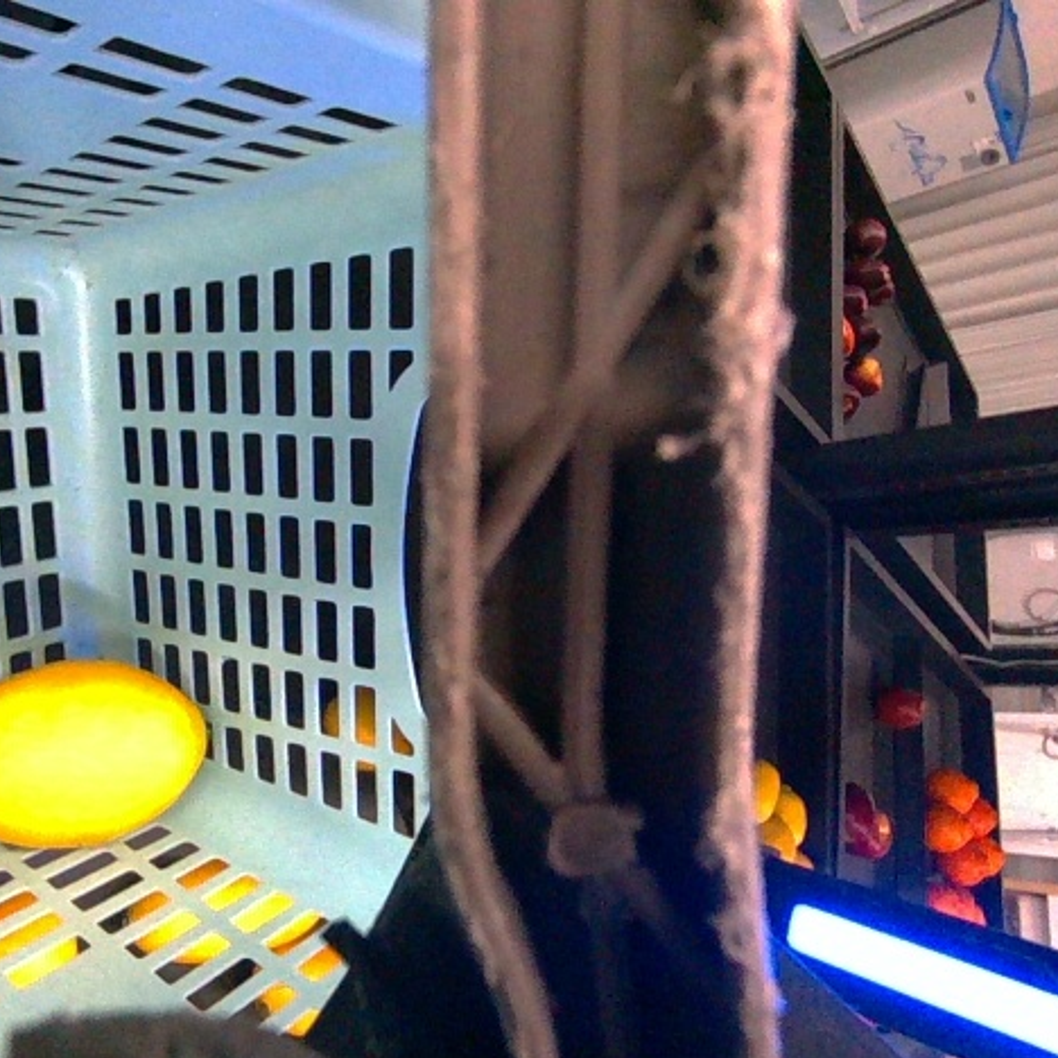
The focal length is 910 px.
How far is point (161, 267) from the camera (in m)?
0.300
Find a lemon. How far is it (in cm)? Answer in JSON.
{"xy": [73, 751], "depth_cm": 29.5}
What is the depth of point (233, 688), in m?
0.326
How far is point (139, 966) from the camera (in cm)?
25.8
